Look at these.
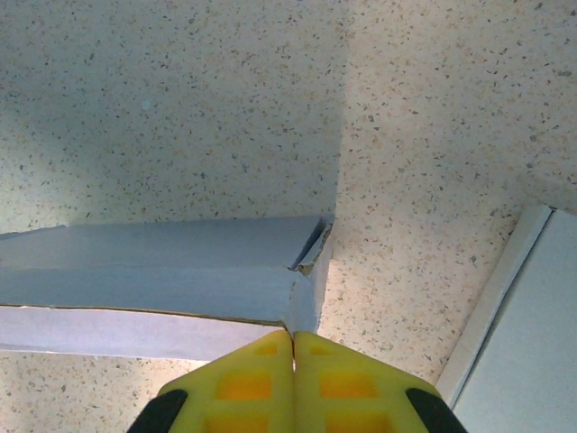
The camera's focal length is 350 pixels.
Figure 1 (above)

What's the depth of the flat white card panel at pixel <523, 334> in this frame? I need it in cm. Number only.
18.5
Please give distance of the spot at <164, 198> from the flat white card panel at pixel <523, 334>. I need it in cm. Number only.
24.0
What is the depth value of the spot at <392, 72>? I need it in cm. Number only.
23.5
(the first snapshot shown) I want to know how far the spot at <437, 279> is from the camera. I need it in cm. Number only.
22.4
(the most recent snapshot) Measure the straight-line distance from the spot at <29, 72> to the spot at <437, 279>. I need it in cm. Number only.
34.9
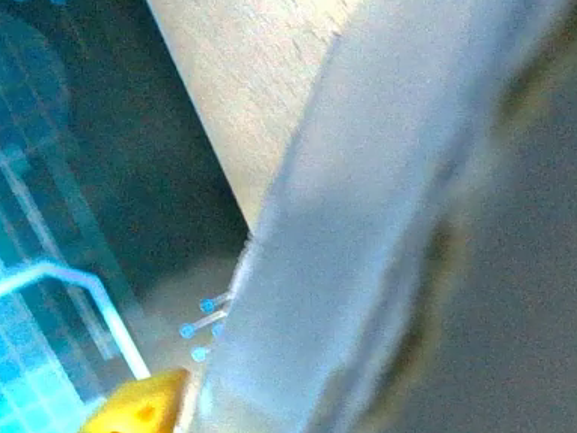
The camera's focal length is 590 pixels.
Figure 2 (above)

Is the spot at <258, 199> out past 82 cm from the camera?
No
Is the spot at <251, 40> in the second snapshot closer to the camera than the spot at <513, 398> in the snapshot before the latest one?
No
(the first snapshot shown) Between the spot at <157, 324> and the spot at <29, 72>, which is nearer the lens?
spot at <157, 324>
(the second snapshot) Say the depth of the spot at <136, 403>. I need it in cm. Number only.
18.8
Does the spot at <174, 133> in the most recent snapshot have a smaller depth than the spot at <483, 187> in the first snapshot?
No
